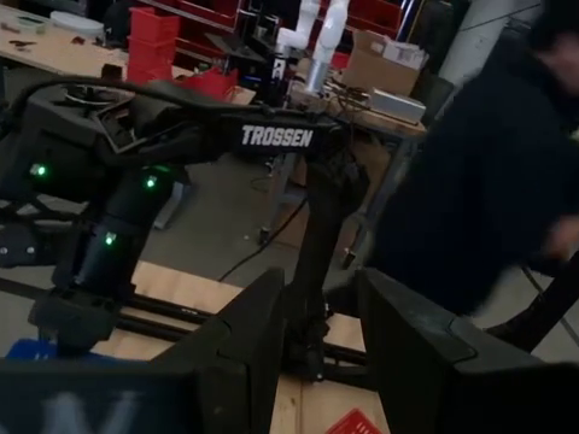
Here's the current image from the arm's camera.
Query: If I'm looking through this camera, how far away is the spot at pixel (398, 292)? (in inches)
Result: About 3.5 inches.
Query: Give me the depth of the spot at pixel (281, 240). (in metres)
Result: About 2.598 metres.
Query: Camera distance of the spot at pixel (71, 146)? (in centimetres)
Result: About 29.0 centimetres.
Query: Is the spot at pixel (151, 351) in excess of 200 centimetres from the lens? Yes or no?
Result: No.
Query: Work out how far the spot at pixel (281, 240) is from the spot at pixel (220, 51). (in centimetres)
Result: About 154.3 centimetres.
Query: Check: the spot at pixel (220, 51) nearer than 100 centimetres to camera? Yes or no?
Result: No.
